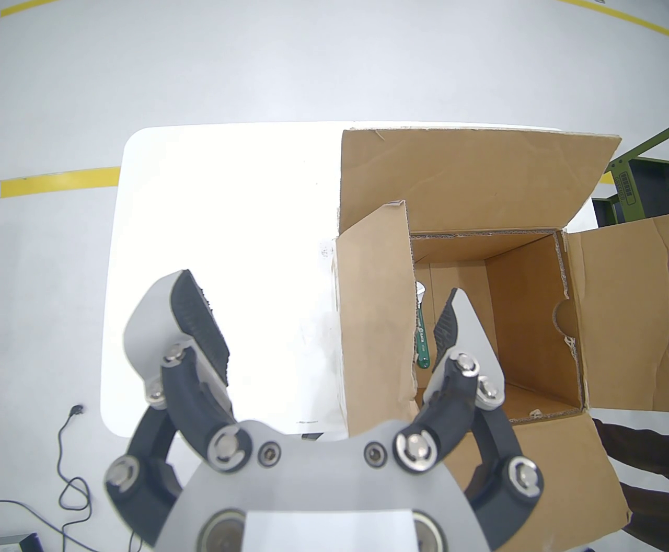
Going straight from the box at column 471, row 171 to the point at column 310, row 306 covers 31.4 cm.
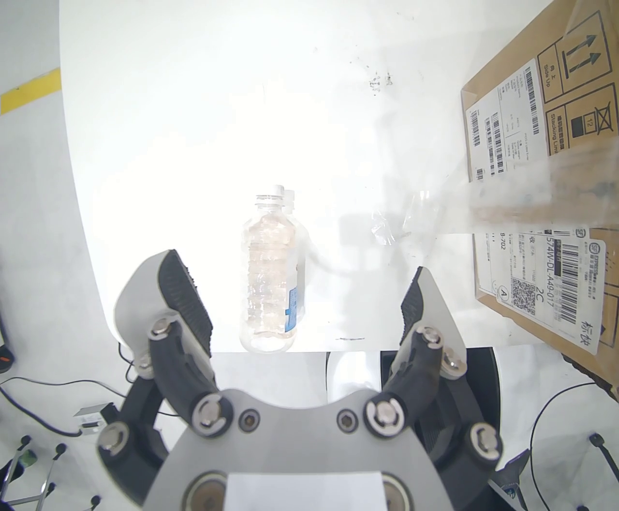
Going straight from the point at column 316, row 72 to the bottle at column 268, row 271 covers 22.6 cm.
